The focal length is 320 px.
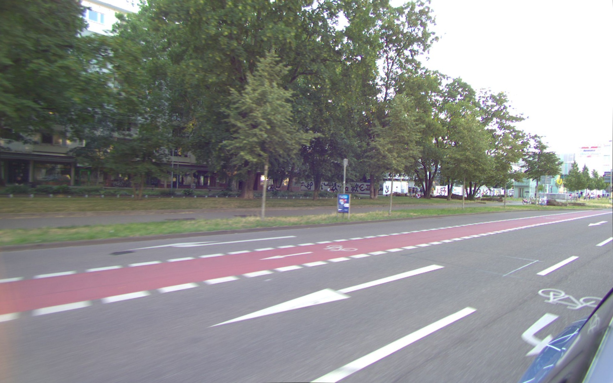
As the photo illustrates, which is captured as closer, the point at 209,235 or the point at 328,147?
the point at 209,235

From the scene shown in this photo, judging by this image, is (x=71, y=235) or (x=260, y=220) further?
(x=260, y=220)

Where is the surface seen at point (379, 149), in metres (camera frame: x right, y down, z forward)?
(4.35, -2.07, 17.93)

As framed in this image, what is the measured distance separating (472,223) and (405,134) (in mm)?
5971

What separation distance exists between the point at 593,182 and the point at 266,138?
213 ft

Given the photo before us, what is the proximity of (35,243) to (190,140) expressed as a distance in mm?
11832

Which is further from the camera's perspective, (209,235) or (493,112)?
(493,112)

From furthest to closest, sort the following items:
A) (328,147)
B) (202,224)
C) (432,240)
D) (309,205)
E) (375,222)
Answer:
(328,147)
(309,205)
(375,222)
(202,224)
(432,240)

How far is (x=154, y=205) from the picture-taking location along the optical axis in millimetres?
15653

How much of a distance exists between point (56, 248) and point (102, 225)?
3.49m

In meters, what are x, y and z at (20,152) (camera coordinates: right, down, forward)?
(-34.30, -4.21, 38.59)

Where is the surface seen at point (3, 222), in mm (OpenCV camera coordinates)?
(-9888, 1117, 10486)

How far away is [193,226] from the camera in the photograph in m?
11.2

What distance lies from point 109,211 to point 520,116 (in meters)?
44.0

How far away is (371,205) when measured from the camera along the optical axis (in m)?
24.4

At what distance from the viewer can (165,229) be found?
9975 mm

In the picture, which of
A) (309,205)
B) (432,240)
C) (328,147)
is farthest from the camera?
(328,147)

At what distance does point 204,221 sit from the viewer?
1295cm

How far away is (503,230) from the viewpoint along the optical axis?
12.6 m

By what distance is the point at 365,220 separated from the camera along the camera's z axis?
1532 centimetres

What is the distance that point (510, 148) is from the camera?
30.2 meters

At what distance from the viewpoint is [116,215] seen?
1320 centimetres

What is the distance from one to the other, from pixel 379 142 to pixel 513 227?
7.56 metres
